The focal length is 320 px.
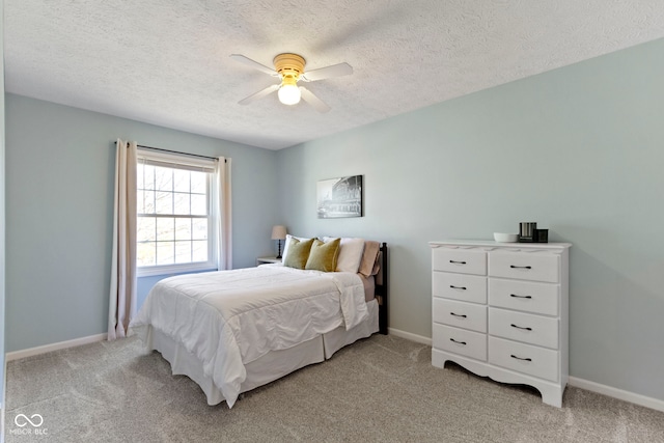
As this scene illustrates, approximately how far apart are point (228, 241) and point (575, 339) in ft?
12.6

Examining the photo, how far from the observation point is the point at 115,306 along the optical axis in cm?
335

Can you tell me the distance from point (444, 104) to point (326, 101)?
117 cm

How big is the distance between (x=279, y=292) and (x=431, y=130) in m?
2.18

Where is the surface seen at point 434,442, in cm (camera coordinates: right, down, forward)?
(59, 127, 181)

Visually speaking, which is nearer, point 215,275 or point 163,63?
point 163,63

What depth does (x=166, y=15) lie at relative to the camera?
1858 millimetres

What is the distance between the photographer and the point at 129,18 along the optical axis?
1883 millimetres

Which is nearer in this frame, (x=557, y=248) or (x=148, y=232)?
(x=557, y=248)

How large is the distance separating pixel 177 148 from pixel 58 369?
254cm

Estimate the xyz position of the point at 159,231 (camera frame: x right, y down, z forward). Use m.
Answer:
(-2.11, 0.13, 3.87)

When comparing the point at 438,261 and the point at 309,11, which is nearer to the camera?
the point at 309,11

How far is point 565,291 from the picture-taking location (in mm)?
2314

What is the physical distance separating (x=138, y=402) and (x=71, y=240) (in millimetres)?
1935

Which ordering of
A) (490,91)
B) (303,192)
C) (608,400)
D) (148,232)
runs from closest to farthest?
(608,400) → (490,91) → (148,232) → (303,192)

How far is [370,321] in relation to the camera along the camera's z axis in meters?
3.42

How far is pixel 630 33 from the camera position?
2039mm

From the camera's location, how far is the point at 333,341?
294 cm

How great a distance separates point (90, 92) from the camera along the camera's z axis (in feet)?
9.41

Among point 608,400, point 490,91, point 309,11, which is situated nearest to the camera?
point 309,11

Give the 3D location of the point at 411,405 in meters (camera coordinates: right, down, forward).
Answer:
(0.54, 1.26, 2.17)

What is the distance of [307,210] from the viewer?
15.0ft

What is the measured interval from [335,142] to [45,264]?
3.34m
